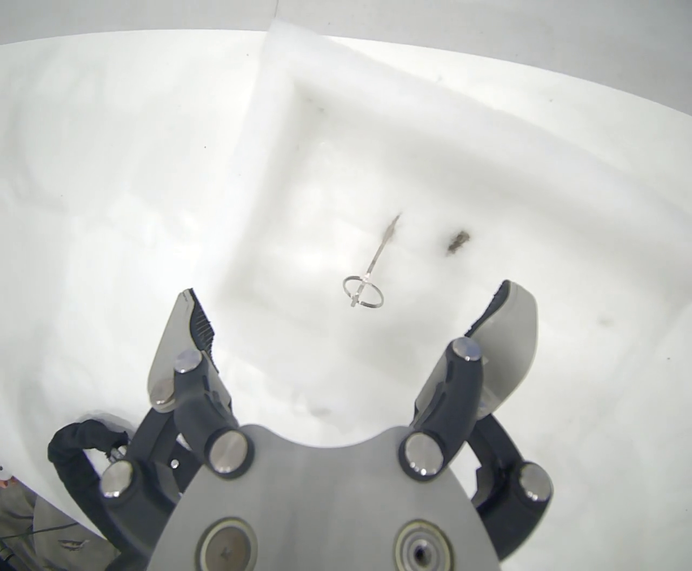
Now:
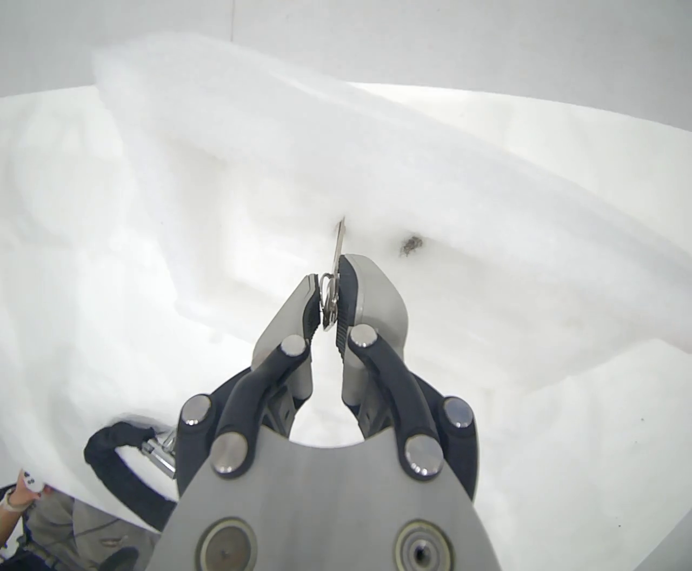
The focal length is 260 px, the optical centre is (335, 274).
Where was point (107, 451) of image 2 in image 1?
[73, 450]
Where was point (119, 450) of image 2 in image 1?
[86, 452]
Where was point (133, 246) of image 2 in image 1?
[135, 218]
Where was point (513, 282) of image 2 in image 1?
[591, 308]
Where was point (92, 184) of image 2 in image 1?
[100, 142]
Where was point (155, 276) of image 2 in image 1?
[154, 256]
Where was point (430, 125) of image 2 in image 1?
[512, 105]
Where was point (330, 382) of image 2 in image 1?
[342, 406]
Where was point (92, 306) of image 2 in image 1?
[79, 283]
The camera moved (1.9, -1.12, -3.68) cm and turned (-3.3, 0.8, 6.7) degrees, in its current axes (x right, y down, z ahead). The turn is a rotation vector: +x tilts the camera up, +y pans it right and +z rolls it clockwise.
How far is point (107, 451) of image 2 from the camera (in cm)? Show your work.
In image 1: (73, 450)
Lens distortion: too large to triangulate
Depth by eye ≈ 30.2 cm
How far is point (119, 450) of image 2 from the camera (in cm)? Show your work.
In image 1: (86, 452)
Lens distortion: too large to triangulate
Depth by eye ≈ 32.1 cm
